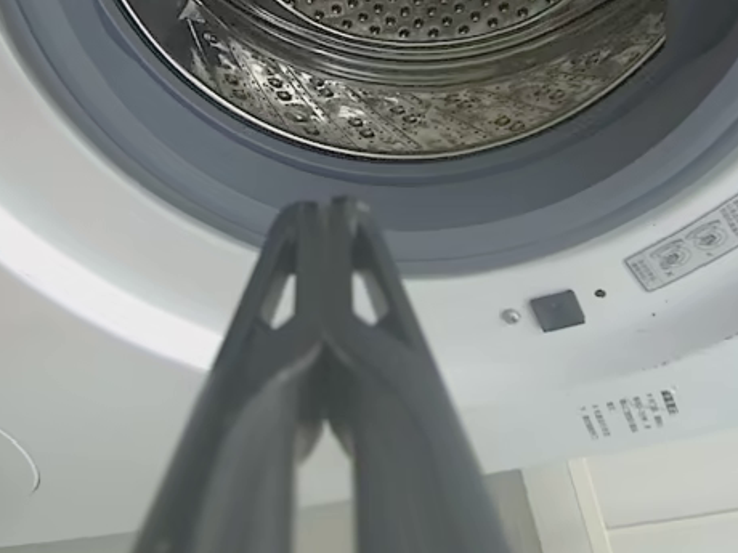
> From this vantage point, how far off is the spot at pixel (239, 32) (m)?
0.710 metres
> How much distance lies between the spot at pixel (441, 250) and the grey port seal near (425, 217), point to point (m)?
0.019 metres
> the depth at the grey port seal near (425, 217) (m)?
0.394 metres
> The spot at pixel (323, 7) and the spot at pixel (441, 250): which of them is farther from the lens?
the spot at pixel (323, 7)
> What is the direct line distance between the spot at pixel (239, 32) and the spot at pixel (323, 7) (m)?
0.085 metres
> What's the distance from my viewpoint to the spot at pixel (445, 199) (m)?
0.400 metres
